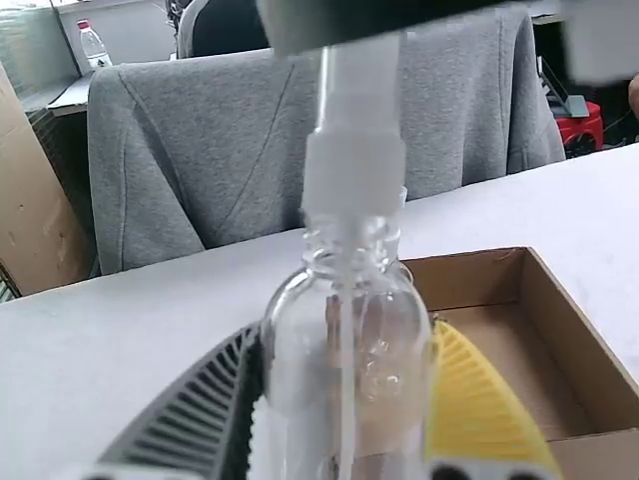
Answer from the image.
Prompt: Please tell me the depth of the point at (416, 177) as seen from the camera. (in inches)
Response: 23.0 in from the camera.

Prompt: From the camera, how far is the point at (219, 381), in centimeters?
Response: It's 9.8 cm away.

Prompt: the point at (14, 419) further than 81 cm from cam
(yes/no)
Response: no

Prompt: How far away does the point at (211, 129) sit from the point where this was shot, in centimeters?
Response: I'd estimate 49.1 cm.

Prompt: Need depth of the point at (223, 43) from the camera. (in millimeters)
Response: Close to 768 mm.

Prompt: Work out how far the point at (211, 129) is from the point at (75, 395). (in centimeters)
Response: That's roughly 28.8 cm.

